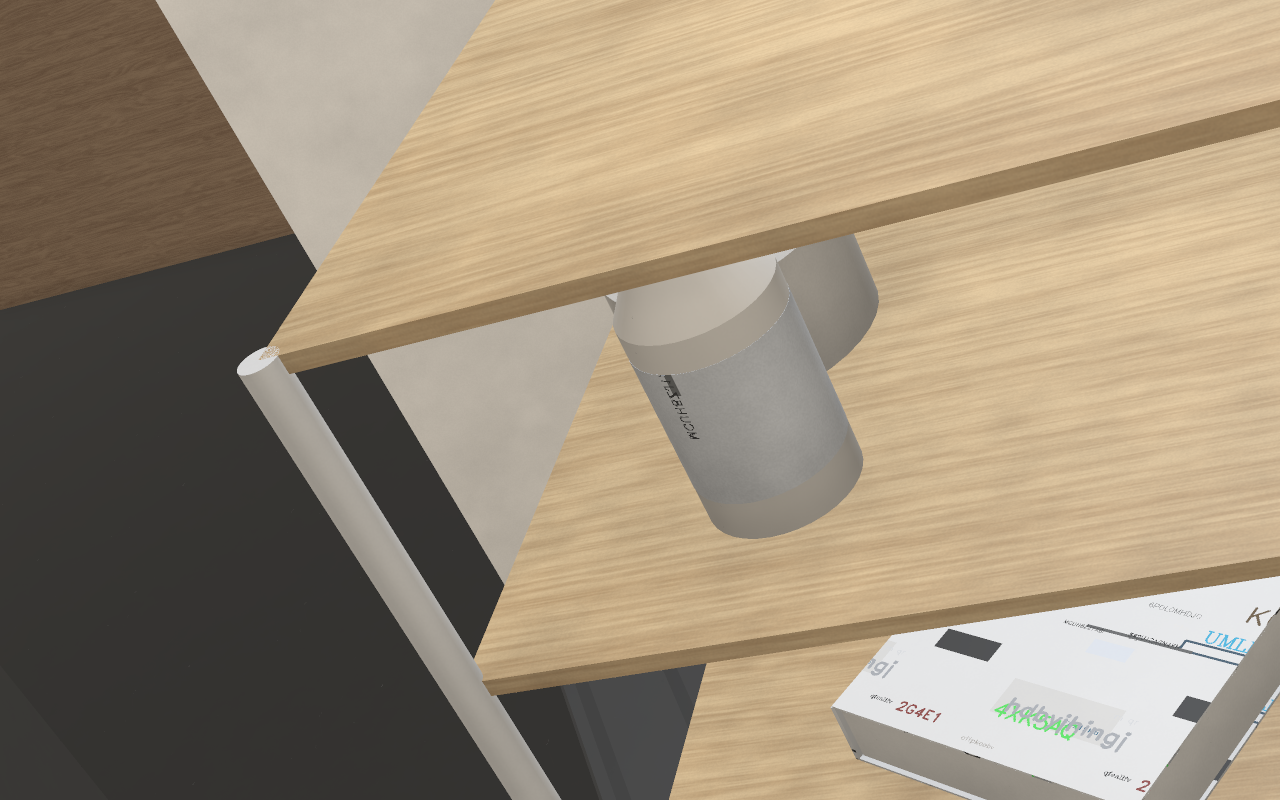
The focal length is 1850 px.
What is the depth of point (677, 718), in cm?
97.3
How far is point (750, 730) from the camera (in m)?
0.727
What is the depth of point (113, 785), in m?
2.594
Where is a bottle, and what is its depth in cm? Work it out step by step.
Position in the image: (741, 396)
Edge pixels: (665, 430), (820, 359)
Apparent size = √((820 - 665)² + (430 - 359)²) = 170 px
Physical size ≈ 5.3 cm
Distance from the camera = focal length · physical size / apparent size = 1850 · 5.3 / 170 = 57.7 cm
